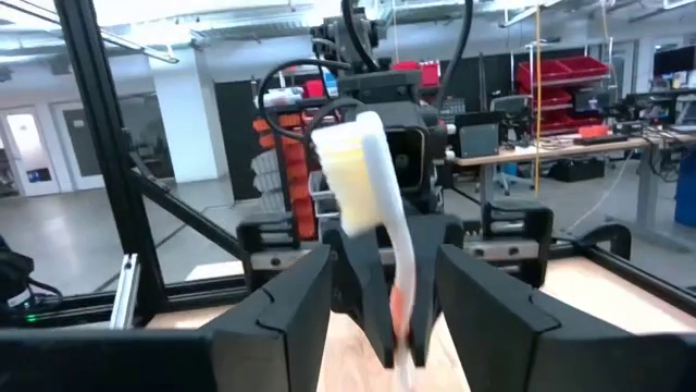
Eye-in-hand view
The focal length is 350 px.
- From the camera's perspective on the wrist, up or down to point at the toothbrush at (353, 156)?
[a] down
[b] up
- b
- Could you tell me how far to the left or right the toothbrush at (353, 156) is from the fingers?
- left: 9 mm
- Let me know the depth of the toothbrush at (353, 156).
[a] 185 mm
[b] 114 mm
- b
